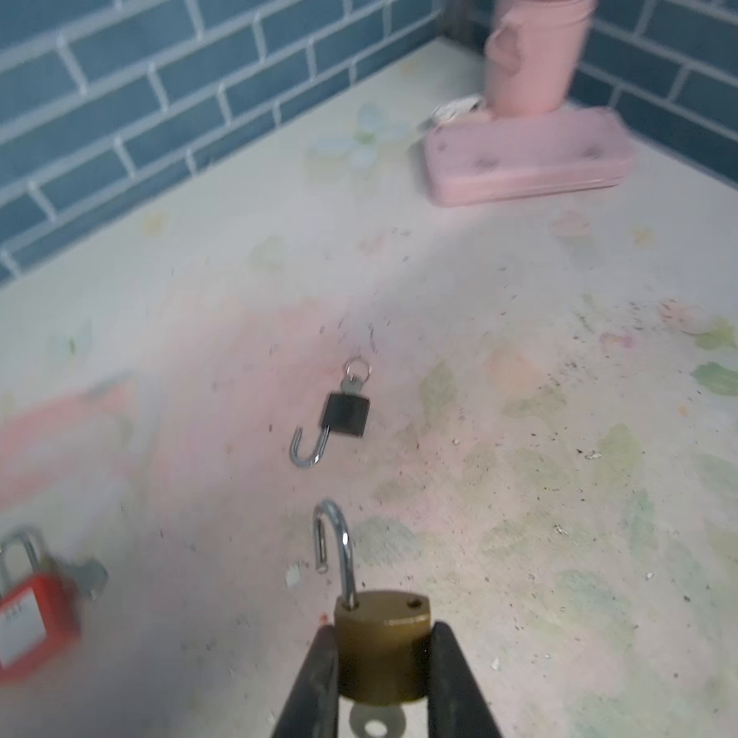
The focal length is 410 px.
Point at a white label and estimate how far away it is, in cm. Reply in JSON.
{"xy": [17, 623], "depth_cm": 25.6}
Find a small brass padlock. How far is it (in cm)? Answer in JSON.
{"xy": [382, 618], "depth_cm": 8.6}
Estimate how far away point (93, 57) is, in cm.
37.8
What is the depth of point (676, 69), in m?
0.449
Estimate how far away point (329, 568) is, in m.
0.280
